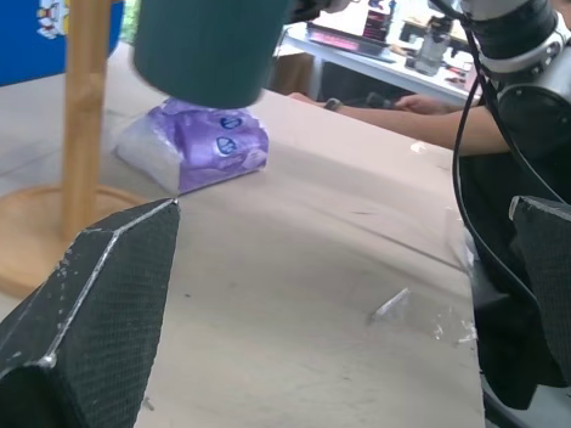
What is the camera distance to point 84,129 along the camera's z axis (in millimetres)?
266

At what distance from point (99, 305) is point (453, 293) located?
0.348 m

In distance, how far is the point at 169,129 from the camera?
39.7 centimetres

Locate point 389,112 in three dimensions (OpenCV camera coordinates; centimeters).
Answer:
(20.2, -19.8, 91.6)

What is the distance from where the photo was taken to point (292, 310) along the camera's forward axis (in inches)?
12.36

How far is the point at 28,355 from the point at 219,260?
28.5 cm

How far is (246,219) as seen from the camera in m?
0.398

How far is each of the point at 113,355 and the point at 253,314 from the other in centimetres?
23.6

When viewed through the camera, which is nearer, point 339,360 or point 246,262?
point 339,360

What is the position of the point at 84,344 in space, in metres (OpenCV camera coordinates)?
(-0.025, 0.017, 0.062)

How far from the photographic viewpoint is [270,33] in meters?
0.271

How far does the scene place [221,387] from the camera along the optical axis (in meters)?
0.249

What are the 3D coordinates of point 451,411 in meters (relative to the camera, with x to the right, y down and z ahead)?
(0.093, 0.111, 0.270)

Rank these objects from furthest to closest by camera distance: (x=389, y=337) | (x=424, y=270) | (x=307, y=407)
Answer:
(x=424, y=270), (x=389, y=337), (x=307, y=407)

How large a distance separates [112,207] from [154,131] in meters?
0.078

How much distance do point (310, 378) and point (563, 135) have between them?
0.914ft

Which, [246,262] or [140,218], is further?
[246,262]

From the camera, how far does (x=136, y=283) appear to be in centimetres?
7.9

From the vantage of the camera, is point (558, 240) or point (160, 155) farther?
point (160, 155)

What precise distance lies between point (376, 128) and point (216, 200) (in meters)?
0.358

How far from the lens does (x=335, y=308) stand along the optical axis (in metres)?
0.327

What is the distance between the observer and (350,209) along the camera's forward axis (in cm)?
45.3

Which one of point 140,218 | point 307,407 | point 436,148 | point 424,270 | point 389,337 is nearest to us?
point 140,218
